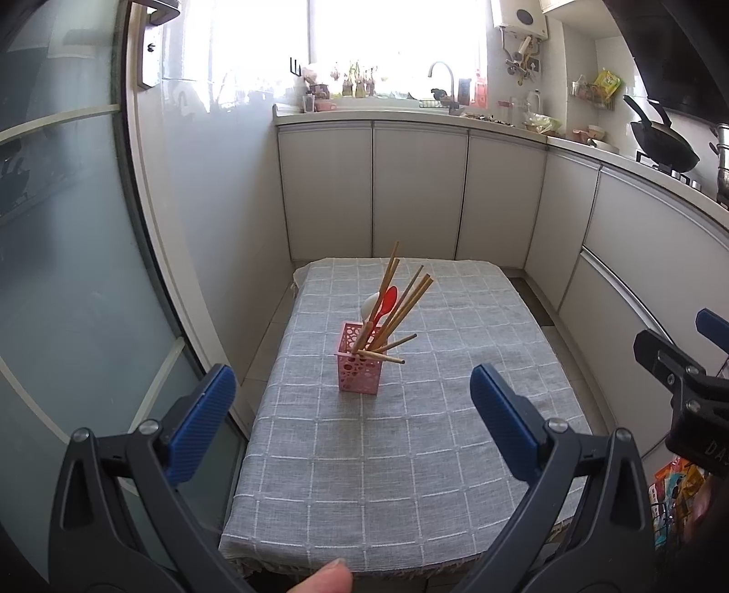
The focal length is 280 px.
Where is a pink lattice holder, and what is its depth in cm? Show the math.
Position in the image: (358, 373)
Edge pixels: (337, 355), (380, 361)
Span in the image = sqrt((380 - 337)^2 + (361 - 355)^2) = 43 px
Real span: about 6.3 cm
Distance = focal length * real span / span in the image = 280 * 6.3 / 43 = 41.0 cm
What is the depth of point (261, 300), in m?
0.970
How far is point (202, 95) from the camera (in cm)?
48.2
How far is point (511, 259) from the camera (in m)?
1.192
